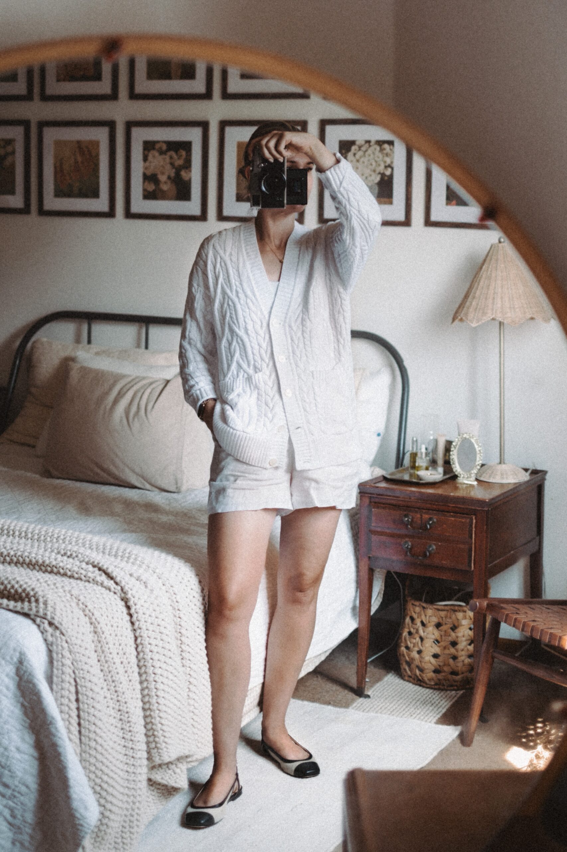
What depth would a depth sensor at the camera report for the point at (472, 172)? Along the camera's viewing axis, the point at (472, 172) is 3.66 m out.
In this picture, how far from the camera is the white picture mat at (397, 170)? The white picture mat at (397, 170) lies at roughly 4.33 m from the camera.
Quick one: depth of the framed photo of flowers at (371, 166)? The distance between the lens and the framed photo of flowers at (371, 166) is 4.39 m.
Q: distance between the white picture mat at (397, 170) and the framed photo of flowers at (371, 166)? The direct distance between the white picture mat at (397, 170) and the framed photo of flowers at (371, 166) works out to 0.11 m.
